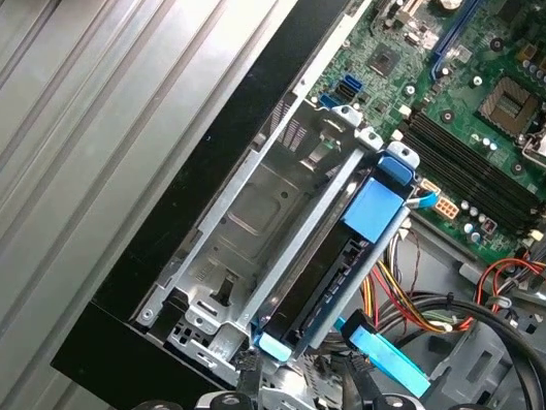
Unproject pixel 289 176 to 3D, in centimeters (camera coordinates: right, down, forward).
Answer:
(1.4, -2.5, 35.4)

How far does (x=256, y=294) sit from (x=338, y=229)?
5.2cm

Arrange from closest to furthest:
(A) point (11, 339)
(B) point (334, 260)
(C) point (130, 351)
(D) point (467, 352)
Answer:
(C) point (130, 351), (B) point (334, 260), (D) point (467, 352), (A) point (11, 339)

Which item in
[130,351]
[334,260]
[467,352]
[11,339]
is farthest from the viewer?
[11,339]

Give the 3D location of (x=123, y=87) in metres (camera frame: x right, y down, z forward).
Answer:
(-0.129, -0.101, 0.353)

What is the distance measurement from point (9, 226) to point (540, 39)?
481mm

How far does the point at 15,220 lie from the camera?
34.6cm

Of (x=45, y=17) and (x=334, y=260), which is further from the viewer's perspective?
(x=45, y=17)

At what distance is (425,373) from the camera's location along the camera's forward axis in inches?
13.99

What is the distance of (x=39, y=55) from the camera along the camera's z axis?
1.148 feet

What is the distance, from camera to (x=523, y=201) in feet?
1.12

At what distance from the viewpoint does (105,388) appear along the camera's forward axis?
17.7 cm

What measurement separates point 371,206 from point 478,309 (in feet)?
0.50

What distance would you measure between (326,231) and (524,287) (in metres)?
0.23

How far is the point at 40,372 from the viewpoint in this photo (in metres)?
0.34

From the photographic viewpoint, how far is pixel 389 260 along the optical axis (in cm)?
32.5

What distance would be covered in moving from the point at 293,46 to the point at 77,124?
0.796 ft

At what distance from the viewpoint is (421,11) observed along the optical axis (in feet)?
1.14

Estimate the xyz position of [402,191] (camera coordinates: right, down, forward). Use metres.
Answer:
(0.065, -0.007, 0.208)

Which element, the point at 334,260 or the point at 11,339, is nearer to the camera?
the point at 334,260

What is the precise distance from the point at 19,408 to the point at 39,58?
0.30 m

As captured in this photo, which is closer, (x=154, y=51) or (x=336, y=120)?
(x=336, y=120)

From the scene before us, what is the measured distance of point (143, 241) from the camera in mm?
179
